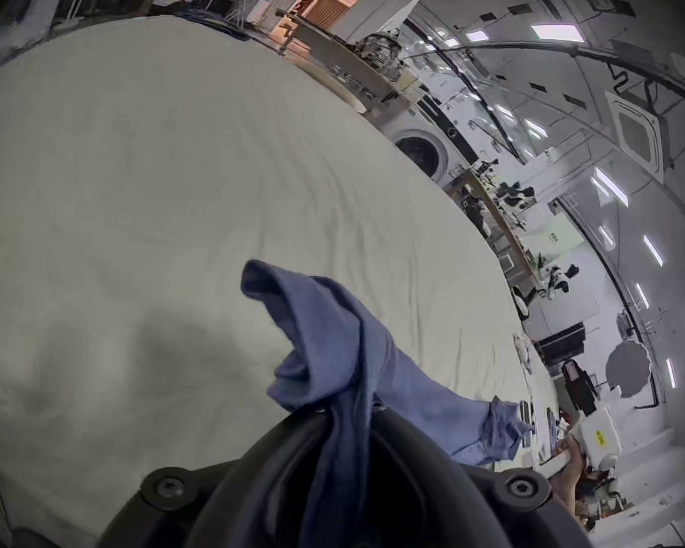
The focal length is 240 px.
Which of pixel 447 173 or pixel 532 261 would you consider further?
pixel 532 261

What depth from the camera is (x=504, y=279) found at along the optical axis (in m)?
1.211

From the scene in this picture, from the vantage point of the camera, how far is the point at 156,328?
0.452ft

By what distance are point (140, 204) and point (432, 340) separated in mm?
433

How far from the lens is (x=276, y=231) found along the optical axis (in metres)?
0.255

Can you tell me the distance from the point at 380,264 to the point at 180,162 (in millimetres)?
303

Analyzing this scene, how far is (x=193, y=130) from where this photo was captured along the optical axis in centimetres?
22.9

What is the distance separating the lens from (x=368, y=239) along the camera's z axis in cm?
37.8

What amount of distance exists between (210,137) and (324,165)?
0.664 feet

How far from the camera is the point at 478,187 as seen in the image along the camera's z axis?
152.7 centimetres

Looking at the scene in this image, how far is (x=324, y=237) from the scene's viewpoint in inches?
12.08

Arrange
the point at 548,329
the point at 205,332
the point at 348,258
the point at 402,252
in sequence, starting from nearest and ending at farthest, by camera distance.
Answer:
the point at 205,332
the point at 348,258
the point at 402,252
the point at 548,329

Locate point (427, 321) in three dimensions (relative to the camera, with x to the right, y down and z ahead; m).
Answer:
(0.147, 0.081, 0.394)

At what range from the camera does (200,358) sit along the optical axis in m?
0.152

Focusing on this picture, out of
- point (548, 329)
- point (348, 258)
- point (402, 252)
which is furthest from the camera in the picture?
point (548, 329)

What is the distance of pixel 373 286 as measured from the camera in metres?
0.333

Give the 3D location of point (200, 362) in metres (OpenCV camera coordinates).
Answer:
(-0.106, 0.065, 0.152)

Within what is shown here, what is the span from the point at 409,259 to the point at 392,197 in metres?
0.179

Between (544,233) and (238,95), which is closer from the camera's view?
(238,95)

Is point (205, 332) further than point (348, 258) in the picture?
No

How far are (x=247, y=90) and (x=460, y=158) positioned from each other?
146.5cm

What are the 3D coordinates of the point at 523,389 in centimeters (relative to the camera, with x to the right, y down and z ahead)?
(66.5, 41.6, 64.9)

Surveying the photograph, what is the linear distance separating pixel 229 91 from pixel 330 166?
23.4 cm
